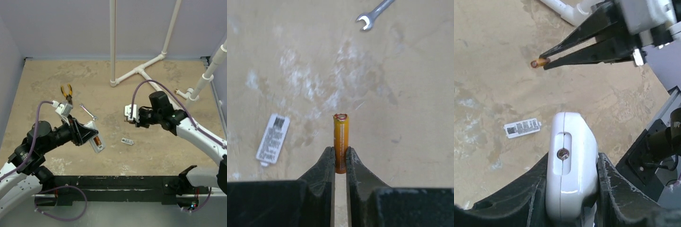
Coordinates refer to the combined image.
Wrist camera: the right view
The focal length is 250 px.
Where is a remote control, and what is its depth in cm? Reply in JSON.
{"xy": [571, 165], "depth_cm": 9.8}
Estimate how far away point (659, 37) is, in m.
0.204
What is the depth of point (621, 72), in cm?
65.2
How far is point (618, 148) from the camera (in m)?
0.528
